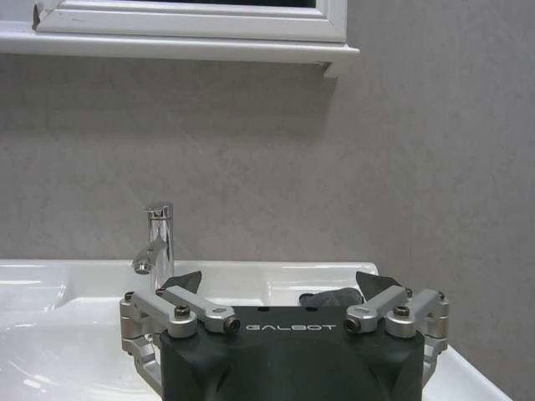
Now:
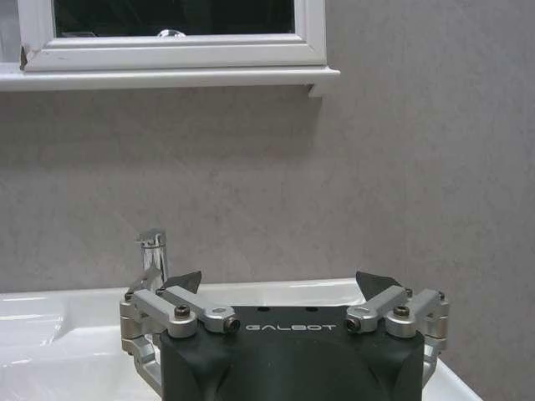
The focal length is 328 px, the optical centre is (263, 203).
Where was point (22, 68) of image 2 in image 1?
[34, 27]
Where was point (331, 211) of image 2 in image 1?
[339, 194]
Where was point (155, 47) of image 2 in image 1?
[172, 13]
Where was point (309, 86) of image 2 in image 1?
[326, 65]
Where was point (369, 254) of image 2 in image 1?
[375, 239]
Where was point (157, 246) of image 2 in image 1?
[164, 218]
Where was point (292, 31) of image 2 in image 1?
[313, 5]
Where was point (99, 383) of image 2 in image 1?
[101, 350]
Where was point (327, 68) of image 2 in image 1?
[346, 45]
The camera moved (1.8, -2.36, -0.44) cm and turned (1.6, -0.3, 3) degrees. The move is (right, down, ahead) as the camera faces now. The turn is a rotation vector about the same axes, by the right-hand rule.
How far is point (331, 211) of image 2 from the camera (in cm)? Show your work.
Same point in image 1: (339, 194)
Lens distortion: small
With the camera's turn undone = (339, 194) rotated by (-1.6, 0.3, -3) degrees = (340, 199)
Parallax in y = 199 - 211 = -12 px
Pixels from centre = 199 - 203 = -4 px
Depth = (focal length * move down - pixels from centre * move ahead) / parallax = (328 * (-2.36) - (-4) * (-0.44)) / (-12) = (-774.08 - 1.76) / (-12) = -775.84 / (-12) = 64.7 cm
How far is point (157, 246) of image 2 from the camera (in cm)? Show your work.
Same point in image 1: (164, 218)
Lens distortion: small
With the camera's turn undone = (164, 218) rotated by (-1.6, 0.3, -3) degrees = (167, 232)
Parallax in y = 232 - 246 = -14 px
Pixels from centre = 232 - 203 = 29 px
Depth = (focal length * move down - pixels from centre * move ahead) / parallax = (328 * (-2.36) - 29 * (-0.44)) / (-14) = (-774.08 - (-12.76)) / (-14) = -761.32 / (-14) = 54.4 cm
